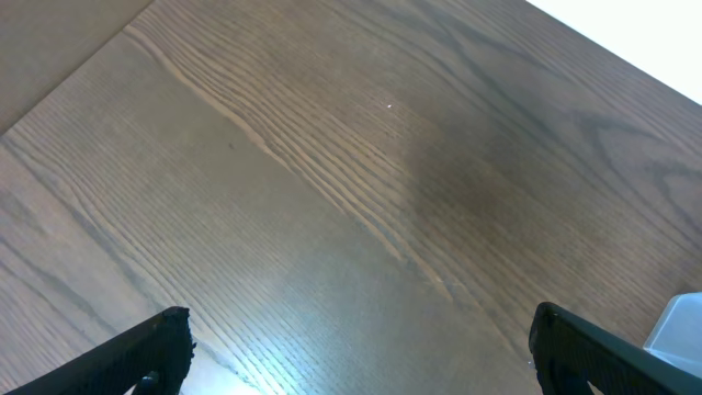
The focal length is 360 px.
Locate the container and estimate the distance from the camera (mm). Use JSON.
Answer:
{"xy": [679, 323], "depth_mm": 336}

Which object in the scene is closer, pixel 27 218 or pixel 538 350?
pixel 538 350

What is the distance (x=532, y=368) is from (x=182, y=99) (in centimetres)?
47.1

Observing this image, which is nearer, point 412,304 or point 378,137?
point 412,304

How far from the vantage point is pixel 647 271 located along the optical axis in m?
0.361

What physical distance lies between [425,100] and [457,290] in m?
0.213

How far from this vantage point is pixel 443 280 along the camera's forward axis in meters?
0.361

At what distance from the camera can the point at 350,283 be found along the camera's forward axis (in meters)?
0.361

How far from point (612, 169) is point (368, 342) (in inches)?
12.75

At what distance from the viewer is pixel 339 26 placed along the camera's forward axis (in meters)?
0.438

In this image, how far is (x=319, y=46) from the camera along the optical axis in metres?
0.431

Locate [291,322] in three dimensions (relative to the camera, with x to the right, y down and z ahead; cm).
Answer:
(-6.1, 12.3, 35.3)

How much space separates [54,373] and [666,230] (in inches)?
19.32

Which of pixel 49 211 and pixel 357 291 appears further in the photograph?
pixel 49 211

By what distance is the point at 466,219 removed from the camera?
0.376 m

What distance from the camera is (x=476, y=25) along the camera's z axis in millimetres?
436

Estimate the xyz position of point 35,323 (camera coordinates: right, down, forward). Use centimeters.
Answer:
(-31.9, 12.6, 35.4)

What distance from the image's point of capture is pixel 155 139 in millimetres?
402
